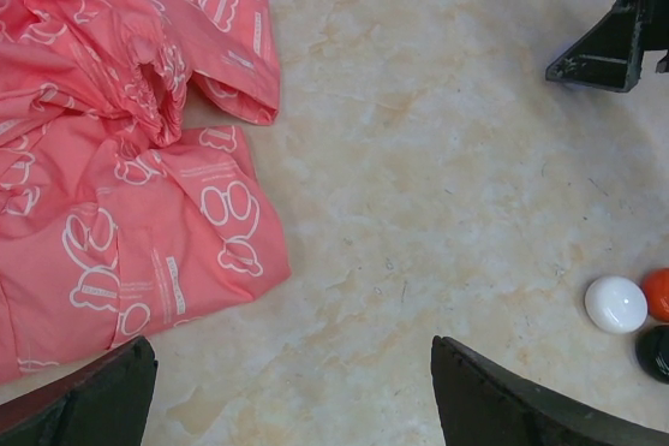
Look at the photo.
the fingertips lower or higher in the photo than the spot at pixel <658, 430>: Higher
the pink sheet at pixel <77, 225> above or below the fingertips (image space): Above
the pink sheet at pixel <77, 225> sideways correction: Left by 0.13 m
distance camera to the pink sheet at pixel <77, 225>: 0.27 m
